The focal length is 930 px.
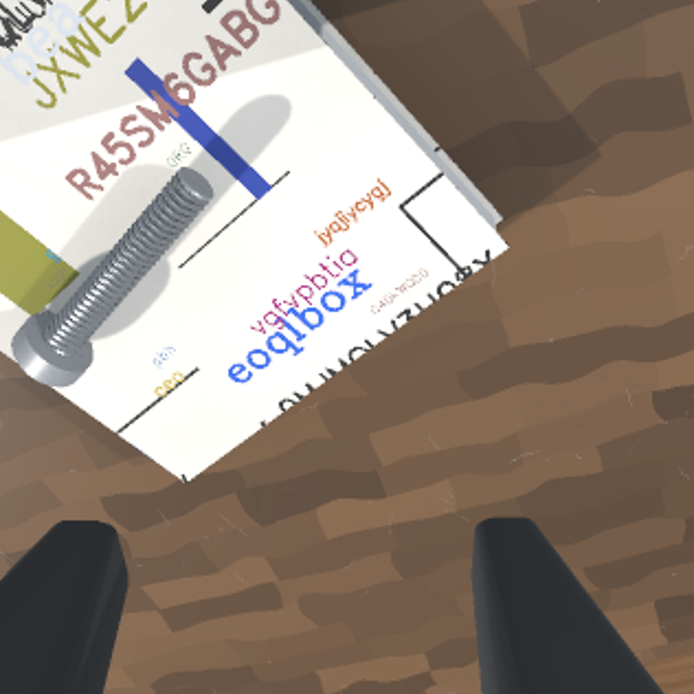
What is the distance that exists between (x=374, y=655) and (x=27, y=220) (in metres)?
0.212

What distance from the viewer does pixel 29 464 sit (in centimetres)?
29.9

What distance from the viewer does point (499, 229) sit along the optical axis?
0.807 ft

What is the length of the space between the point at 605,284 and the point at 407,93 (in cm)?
7.7

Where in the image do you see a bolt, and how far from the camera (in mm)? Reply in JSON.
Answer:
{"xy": [64, 334], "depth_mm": 234}

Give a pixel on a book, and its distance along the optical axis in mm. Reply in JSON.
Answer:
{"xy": [71, 84], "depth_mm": 211}

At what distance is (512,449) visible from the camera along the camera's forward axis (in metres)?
0.290

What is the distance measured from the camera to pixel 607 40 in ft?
0.712

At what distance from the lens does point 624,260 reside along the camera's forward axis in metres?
0.250

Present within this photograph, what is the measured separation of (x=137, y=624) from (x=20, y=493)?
73 mm

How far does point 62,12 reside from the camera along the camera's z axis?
0.202 metres

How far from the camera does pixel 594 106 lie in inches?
8.90

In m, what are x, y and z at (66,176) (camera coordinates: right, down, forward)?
(-0.065, -0.040, 0.224)

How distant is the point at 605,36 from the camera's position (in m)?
0.216

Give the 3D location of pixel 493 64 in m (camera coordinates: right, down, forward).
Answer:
(0.034, -0.066, 0.221)
